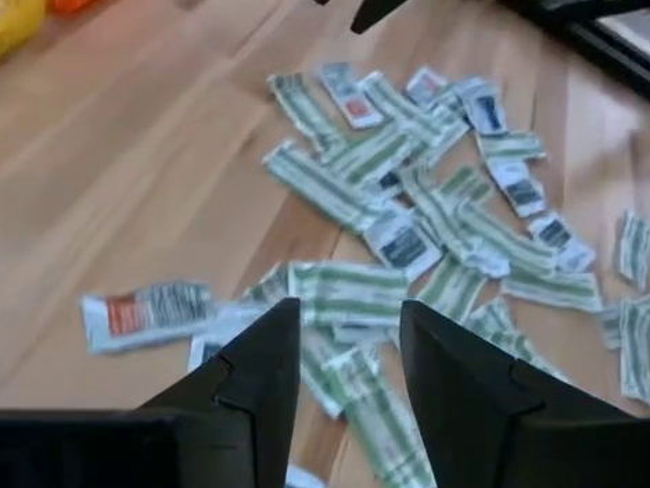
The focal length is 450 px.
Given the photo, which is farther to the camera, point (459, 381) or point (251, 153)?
point (251, 153)

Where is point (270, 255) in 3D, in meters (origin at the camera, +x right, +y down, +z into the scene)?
(-0.033, 0.007, 0.274)

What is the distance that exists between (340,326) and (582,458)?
221 millimetres

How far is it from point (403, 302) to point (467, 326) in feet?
0.68

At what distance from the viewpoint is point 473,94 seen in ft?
1.44

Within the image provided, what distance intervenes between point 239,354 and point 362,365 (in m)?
0.19

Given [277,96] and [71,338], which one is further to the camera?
[277,96]

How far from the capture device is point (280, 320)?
0.09 m

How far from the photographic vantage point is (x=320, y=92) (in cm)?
36.5

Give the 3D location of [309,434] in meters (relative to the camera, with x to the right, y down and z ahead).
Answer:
(-0.008, 0.099, 0.231)

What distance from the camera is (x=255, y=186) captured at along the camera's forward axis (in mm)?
294

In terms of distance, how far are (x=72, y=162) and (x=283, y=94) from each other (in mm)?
161

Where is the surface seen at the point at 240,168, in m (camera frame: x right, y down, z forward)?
(-0.056, -0.050, 0.297)

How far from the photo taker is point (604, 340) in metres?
0.35

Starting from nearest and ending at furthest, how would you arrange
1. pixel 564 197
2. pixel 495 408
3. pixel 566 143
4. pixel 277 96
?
pixel 495 408, pixel 277 96, pixel 564 197, pixel 566 143

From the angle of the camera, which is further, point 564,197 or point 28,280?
point 564,197

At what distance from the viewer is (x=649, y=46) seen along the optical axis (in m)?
0.65

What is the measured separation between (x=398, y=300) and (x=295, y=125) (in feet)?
0.49

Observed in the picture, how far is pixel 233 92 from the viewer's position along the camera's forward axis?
327 mm

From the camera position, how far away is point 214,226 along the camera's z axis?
0.881 ft

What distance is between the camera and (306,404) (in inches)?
9.37

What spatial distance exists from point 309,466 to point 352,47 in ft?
1.14

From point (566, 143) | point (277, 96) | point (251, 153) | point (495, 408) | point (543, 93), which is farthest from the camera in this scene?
point (543, 93)
